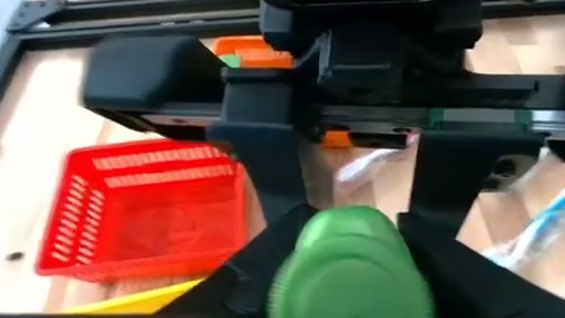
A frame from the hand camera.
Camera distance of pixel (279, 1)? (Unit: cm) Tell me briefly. The distance from the camera to pixel (279, 1) is 11.4 cm.
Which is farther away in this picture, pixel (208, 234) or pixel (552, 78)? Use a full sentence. Between pixel (208, 234) and pixel (552, 78), the one lying at greater depth is pixel (208, 234).
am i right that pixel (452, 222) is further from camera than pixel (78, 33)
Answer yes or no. No
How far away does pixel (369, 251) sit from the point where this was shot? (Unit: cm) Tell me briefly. The camera's distance to pixel (369, 251) comes out to 6.6 cm.
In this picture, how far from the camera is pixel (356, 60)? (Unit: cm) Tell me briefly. The scene depth at pixel (356, 60) is 11.2 cm.
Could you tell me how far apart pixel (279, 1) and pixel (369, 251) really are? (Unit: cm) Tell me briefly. The straight-line distance between pixel (279, 1) and pixel (369, 251) is 7.7 cm.
